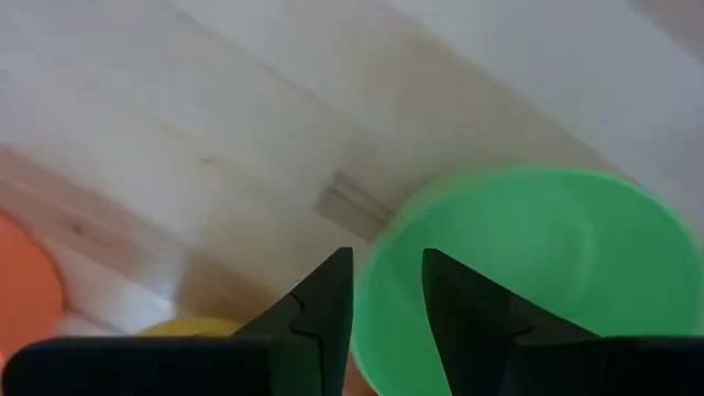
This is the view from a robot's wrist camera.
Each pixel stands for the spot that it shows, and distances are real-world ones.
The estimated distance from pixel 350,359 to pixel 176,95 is 15.3 centimetres.
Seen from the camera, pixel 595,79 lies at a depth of 13.1 centimetres.
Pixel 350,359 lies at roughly 18.8 centimetres from the camera.
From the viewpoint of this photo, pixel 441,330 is 8.8 centimetres away.
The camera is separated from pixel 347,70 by 13.9 centimetres.
